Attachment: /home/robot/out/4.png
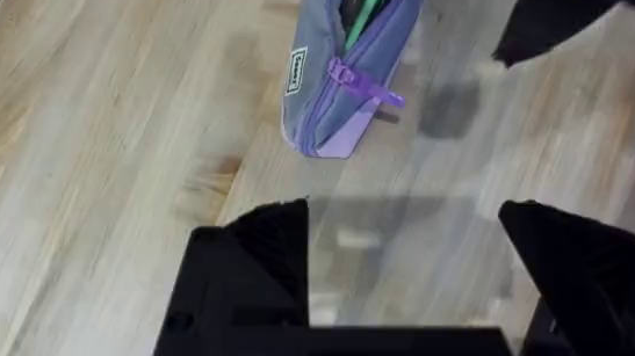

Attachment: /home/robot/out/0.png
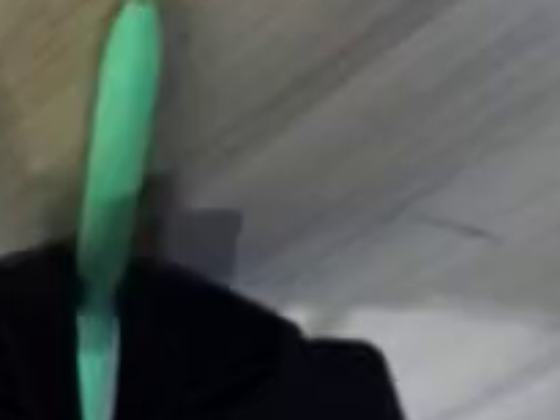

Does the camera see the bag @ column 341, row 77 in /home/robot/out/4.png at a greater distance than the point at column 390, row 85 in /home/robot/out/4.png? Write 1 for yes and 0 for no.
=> 0
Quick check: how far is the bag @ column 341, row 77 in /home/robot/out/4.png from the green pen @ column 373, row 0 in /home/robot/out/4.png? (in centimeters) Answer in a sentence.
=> The green pen @ column 373, row 0 in /home/robot/out/4.png lies at a distance from the bag @ column 341, row 77 in /home/robot/out/4.png of about 8.0 cm.
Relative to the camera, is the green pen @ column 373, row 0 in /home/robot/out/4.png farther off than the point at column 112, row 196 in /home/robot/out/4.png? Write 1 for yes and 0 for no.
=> 0
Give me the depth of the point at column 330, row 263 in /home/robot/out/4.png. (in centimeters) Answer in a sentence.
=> Along the camera's viewing axis, the point at column 330, row 263 in /home/robot/out/4.png is 38.1 cm out.
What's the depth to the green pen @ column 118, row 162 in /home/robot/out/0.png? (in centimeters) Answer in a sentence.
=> The green pen @ column 118, row 162 in /home/robot/out/0.png lies at roughly 17.5 cm from the camera.
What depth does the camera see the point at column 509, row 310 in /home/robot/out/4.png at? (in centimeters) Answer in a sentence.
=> From the lens, the point at column 509, row 310 in /home/robot/out/4.png is about 36.2 cm away.
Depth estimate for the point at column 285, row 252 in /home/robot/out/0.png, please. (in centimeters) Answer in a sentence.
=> Measured from the camera, the point at column 285, row 252 in /home/robot/out/0.png is 20.4 cm away.
